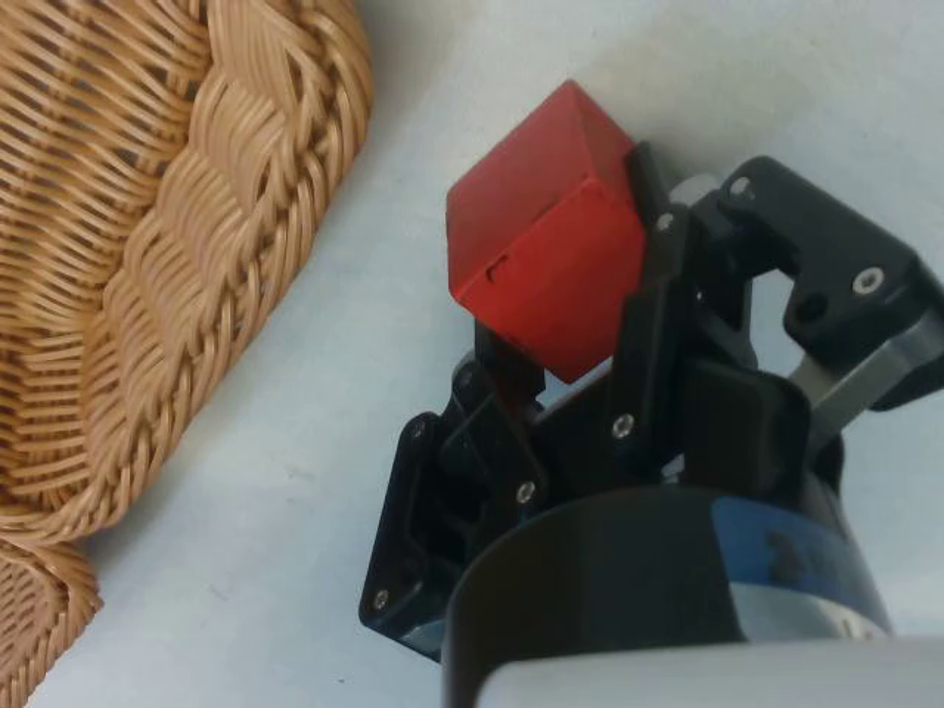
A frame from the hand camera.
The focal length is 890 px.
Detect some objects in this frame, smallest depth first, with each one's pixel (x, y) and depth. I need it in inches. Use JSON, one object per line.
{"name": "wicker basket", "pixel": [168, 168], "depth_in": 9.4}
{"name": "wicker basket", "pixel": [47, 595], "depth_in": 11.5}

